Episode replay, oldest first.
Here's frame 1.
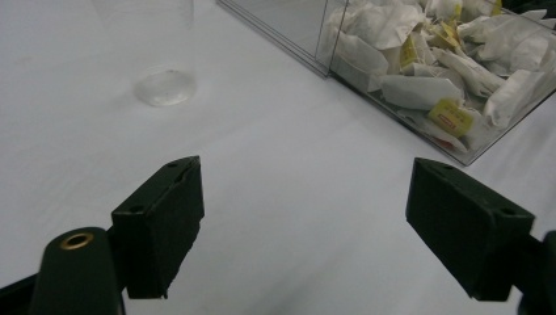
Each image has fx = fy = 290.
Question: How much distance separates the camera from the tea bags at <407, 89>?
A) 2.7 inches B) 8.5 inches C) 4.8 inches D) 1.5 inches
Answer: B)

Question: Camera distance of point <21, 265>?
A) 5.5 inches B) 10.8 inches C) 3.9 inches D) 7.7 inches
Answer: A)

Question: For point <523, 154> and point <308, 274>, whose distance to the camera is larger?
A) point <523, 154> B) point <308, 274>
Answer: A)

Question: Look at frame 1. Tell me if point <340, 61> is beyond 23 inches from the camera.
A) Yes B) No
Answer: B)

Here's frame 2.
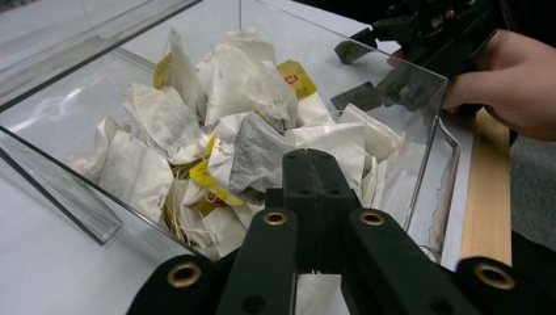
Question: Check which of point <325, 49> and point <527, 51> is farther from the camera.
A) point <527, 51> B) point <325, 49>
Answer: A)

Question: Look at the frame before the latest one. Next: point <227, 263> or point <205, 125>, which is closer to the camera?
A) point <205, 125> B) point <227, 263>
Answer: B)

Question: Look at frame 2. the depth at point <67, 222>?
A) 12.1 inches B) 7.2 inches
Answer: B)

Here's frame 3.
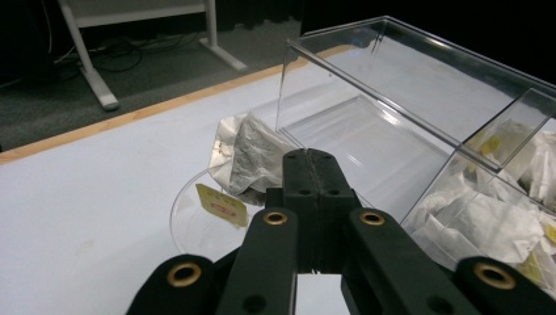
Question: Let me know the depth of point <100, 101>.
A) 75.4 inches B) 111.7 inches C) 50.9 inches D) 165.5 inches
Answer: C)

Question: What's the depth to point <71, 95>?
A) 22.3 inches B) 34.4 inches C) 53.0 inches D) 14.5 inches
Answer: C)

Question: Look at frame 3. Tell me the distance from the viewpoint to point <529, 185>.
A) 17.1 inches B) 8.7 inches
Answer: B)

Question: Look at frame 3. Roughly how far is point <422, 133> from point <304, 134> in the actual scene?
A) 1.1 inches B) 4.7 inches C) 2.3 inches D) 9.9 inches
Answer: B)

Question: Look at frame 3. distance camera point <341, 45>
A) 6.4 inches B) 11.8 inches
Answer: B)

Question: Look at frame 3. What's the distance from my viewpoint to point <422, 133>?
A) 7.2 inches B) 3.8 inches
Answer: A)

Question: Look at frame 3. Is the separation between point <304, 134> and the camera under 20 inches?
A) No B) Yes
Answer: B)

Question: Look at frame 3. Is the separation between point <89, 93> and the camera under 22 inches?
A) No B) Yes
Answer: A)

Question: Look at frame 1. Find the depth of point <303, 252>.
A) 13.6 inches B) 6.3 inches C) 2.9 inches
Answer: B)

